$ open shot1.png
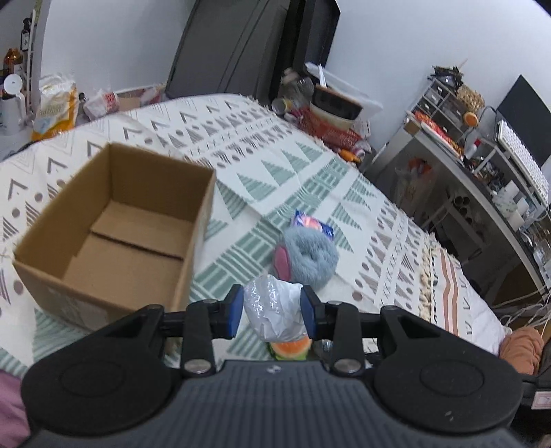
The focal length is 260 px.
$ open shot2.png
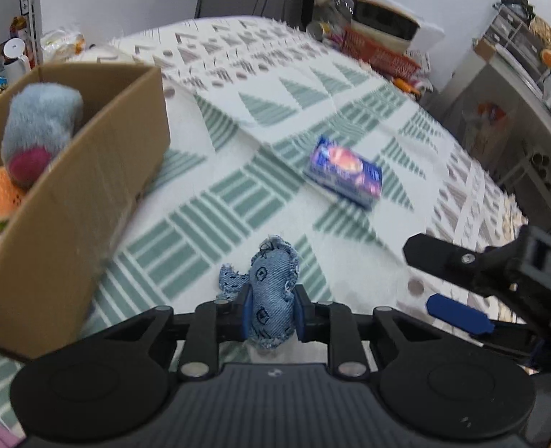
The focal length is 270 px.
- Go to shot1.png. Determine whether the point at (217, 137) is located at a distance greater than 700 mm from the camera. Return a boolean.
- False
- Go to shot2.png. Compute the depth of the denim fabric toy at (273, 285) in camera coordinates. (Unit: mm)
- The depth at the denim fabric toy at (273, 285) is 131 mm.
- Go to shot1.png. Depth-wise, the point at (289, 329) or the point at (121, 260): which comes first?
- In the comparison between the point at (289, 329) and the point at (121, 260), the closer to the camera is the point at (289, 329).
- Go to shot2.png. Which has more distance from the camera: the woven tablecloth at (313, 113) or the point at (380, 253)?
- Comparing how far the point at (380, 253) and the woven tablecloth at (313, 113) are from the camera, the farther is the woven tablecloth at (313, 113).
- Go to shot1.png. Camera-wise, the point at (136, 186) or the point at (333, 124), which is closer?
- The nearer to the camera, of the point at (136, 186) and the point at (333, 124), is the point at (136, 186).
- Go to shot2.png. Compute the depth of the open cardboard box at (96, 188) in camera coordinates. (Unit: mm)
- The camera sees the open cardboard box at (96, 188) at a depth of 118 mm.
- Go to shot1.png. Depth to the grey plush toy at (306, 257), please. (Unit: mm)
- Seen from the camera, the grey plush toy at (306, 257) lies at a depth of 305 mm.
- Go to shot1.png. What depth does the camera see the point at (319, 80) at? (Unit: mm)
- The camera sees the point at (319, 80) at a depth of 722 mm.
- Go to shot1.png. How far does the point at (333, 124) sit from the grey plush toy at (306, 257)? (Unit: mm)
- The real-world distance between the grey plush toy at (306, 257) and the point at (333, 124) is approximately 502 mm.
